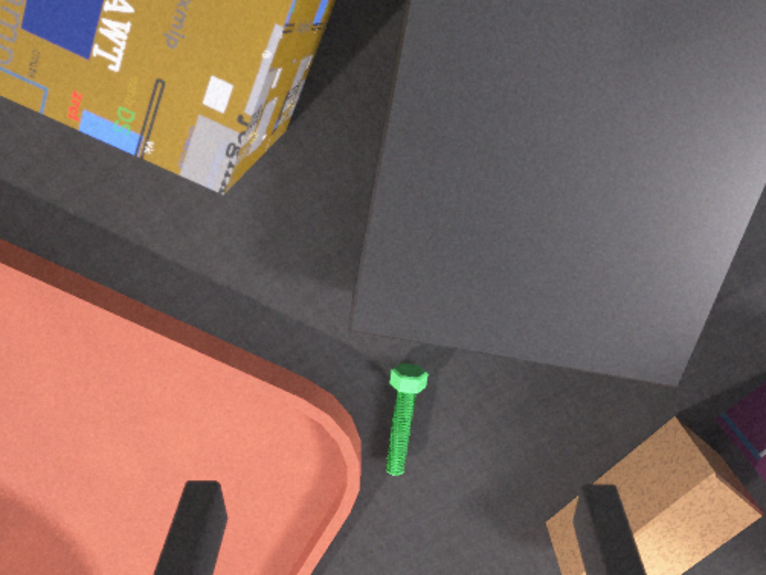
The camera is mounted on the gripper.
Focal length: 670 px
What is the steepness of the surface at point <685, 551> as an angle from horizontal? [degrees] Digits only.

0

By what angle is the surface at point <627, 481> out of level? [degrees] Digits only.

90

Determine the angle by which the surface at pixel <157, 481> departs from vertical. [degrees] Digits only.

90

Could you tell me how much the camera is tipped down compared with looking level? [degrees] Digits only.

69

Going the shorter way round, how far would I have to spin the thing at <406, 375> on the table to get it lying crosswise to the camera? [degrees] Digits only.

83

